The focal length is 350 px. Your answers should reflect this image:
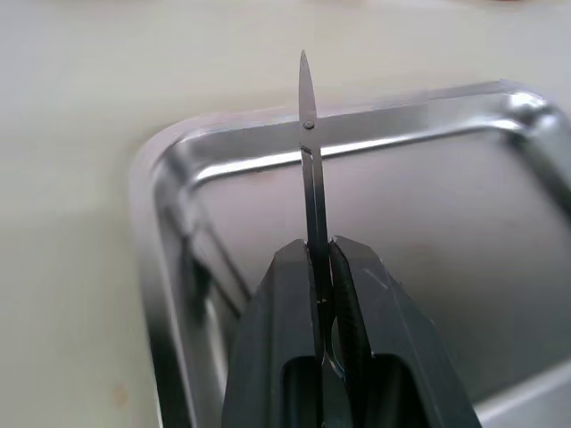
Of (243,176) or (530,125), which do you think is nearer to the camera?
(243,176)

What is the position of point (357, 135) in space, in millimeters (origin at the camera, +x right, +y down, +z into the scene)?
(49, -55, 246)

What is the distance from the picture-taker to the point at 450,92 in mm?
272

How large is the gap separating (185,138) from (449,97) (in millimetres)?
199

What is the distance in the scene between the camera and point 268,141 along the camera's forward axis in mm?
219

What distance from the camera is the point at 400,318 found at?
0.211 feet

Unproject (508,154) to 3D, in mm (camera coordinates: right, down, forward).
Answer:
(173, -47, 272)

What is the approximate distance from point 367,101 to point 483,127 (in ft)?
0.350

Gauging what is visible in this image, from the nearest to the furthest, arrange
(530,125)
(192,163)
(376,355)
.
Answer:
(376,355), (192,163), (530,125)

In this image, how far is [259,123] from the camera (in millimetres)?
214

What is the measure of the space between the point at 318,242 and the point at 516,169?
0.241m

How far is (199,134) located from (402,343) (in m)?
0.173

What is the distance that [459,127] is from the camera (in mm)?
280

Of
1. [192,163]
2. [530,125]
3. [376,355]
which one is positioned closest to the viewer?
[376,355]

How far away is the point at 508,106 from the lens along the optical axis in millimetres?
282

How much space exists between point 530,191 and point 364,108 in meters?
0.136

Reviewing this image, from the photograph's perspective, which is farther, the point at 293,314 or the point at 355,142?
the point at 355,142

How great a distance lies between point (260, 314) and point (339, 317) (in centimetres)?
2.0

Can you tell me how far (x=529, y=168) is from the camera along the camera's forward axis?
26.6cm

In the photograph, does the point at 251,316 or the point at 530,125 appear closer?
the point at 251,316

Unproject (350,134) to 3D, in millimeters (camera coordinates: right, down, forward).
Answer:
(44, -55, 244)

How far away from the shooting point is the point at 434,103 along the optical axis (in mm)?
263

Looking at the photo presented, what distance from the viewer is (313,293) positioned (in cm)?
7.1
